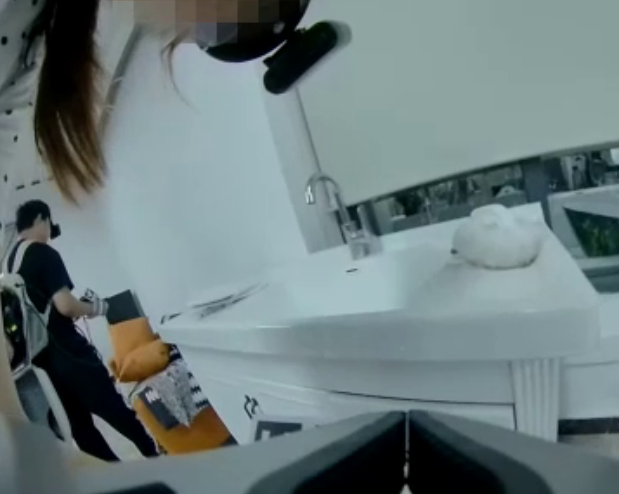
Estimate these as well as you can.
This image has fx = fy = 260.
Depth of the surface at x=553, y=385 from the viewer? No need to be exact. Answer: Roughly 6 inches from the viewpoint.
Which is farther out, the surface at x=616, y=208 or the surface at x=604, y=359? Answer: The surface at x=616, y=208 sits farther back.
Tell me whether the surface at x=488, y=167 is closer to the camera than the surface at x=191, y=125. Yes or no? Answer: Yes
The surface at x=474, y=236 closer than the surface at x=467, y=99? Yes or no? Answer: Yes
